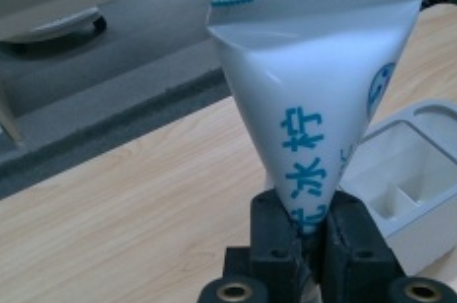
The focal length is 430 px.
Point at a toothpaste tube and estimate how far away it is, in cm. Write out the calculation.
Location: (310, 38)
Endpoints: (211, 32), (375, 108)
Size in pixels = sqrt((375 - 211)^2 + (108 - 32)^2) = 181 px
Physical size ≈ 3.4 cm
Distance = focal length * physical size / size in pixels = 430 * 3.4 / 181 = 8.1 cm
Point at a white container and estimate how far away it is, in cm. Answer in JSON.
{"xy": [430, 156], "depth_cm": 30.9}
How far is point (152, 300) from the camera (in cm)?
36.3
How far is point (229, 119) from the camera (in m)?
0.49
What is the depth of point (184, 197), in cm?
42.9
